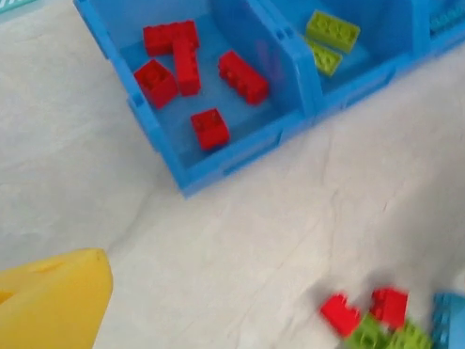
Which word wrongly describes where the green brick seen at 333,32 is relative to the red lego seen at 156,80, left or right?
left
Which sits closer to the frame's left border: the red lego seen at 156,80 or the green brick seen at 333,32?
the red lego
